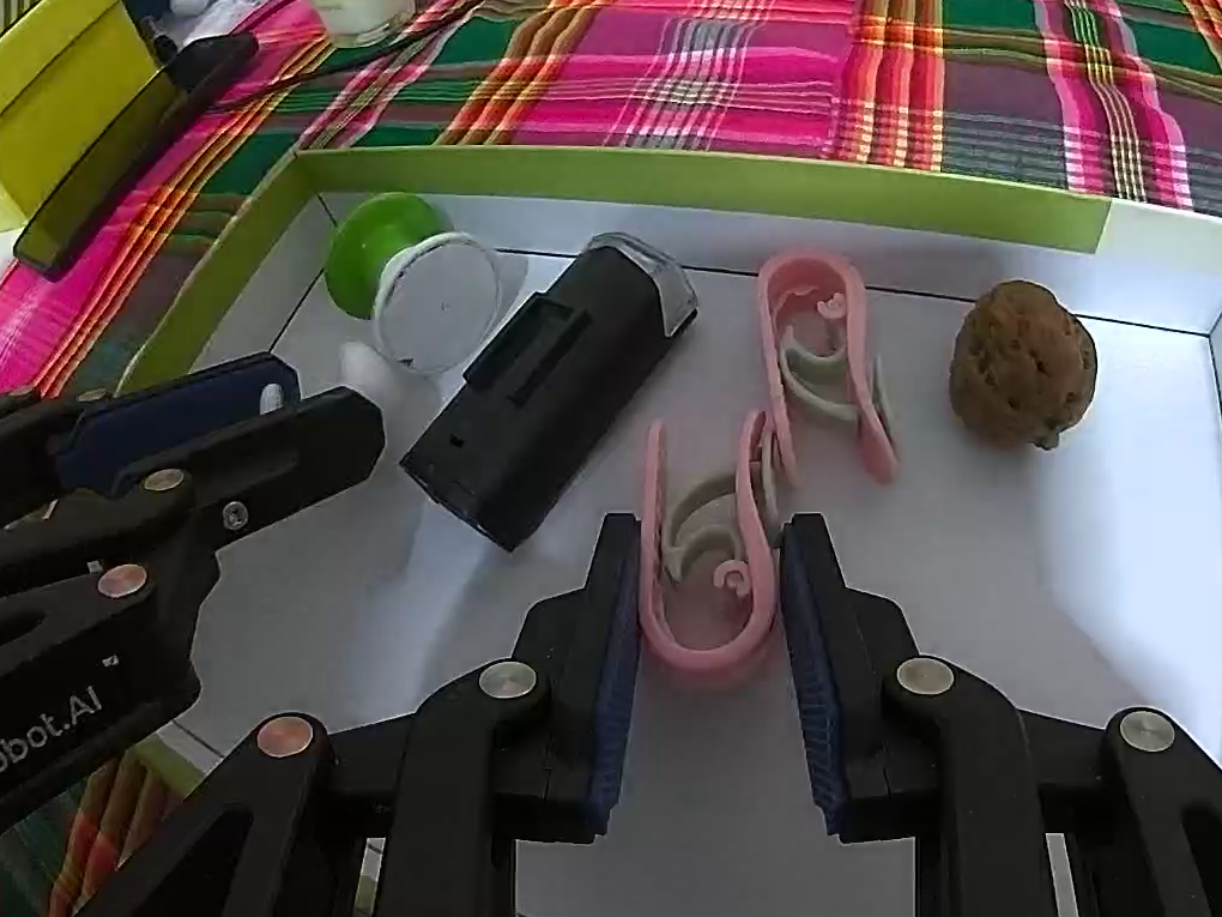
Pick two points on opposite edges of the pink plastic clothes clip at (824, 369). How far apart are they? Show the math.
Actual size: about 2.0 cm
Edges: (767, 381), (873, 360)
Size in the image = sqrt((873 - 767)^2 + (381 - 360)^2) = 108 px
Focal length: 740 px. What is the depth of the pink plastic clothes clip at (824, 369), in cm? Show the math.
Distance from the camera = focal length * actual size / size in the image = 740 * 2.0 / 108 = 13.7 cm
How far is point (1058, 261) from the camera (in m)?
0.139
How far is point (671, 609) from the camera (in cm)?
11.5
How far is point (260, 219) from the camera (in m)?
0.167
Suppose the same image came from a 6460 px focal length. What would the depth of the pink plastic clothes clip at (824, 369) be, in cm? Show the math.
Distance from the camera = focal length * actual size / size in the image = 6460 * 2.0 / 108 = 119.6 cm
